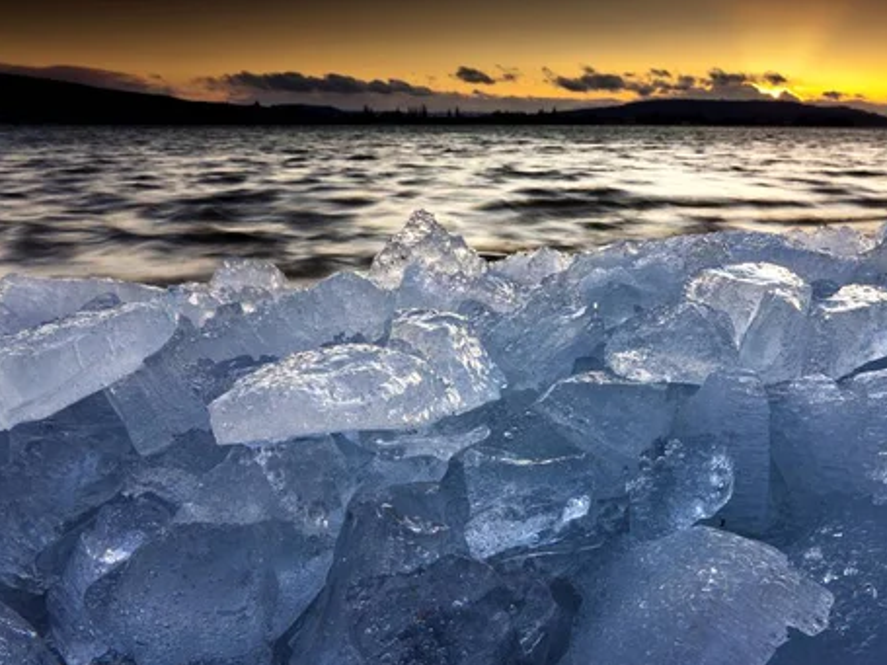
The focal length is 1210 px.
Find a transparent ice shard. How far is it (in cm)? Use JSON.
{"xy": [334, 396], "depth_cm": 92.0}
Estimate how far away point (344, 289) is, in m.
1.229
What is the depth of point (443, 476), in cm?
99.1
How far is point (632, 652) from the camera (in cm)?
81.3
